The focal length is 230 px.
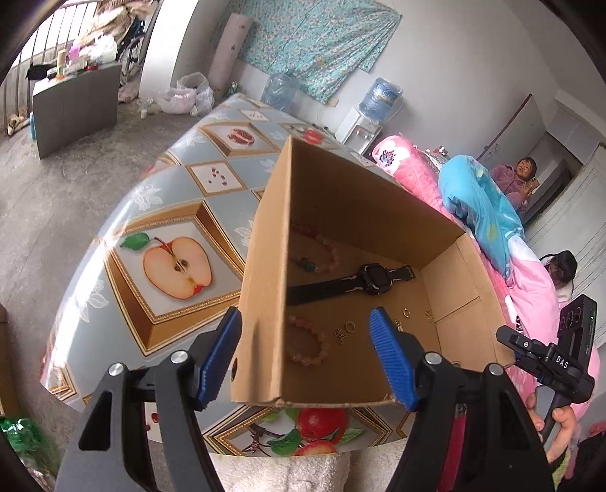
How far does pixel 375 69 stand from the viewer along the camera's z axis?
4.820 ft

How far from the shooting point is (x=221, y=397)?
0.150 meters

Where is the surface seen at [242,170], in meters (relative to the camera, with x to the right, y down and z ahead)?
(-0.089, -0.123, 0.316)

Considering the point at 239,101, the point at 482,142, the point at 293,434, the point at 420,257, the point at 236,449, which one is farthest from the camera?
the point at 482,142

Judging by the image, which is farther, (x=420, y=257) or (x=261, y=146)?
(x=261, y=146)

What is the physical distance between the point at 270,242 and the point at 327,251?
0.523ft

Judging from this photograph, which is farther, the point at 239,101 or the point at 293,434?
the point at 239,101

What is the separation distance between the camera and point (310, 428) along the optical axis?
0.160m

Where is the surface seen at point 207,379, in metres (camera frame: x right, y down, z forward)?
(-0.033, 0.042, 0.066)

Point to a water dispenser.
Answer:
(359, 128)

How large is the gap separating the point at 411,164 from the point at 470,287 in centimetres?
61.9

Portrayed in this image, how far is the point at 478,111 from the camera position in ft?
4.929

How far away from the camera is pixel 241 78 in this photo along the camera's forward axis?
155.0 centimetres

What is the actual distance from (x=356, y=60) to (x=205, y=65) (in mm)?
1253

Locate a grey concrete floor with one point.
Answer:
(56,197)

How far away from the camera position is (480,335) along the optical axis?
0.230 m

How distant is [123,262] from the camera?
16.6 centimetres

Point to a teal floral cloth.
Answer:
(322, 42)

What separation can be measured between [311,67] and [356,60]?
0.386 metres

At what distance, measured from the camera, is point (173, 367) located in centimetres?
6.4
